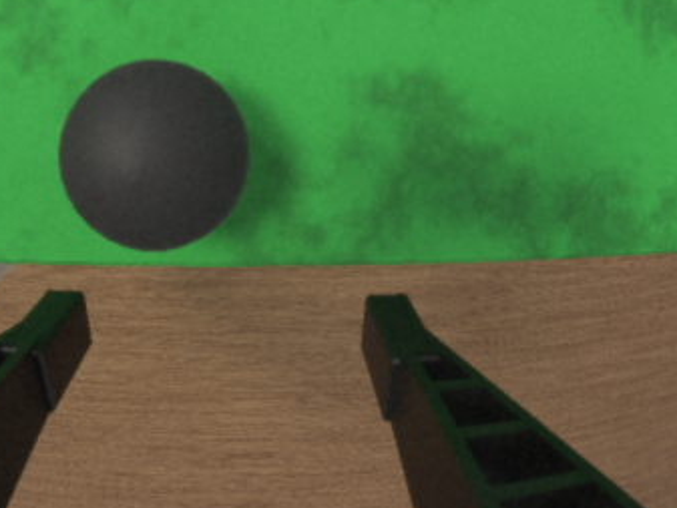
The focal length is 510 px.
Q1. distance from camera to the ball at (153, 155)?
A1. From the lens, the ball at (153, 155) is about 7.9 cm away.

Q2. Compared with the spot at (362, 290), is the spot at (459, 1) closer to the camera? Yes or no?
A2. Yes

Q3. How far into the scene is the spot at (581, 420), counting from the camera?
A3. From the viewpoint of this photo, the spot at (581, 420) is 120.5 cm away.

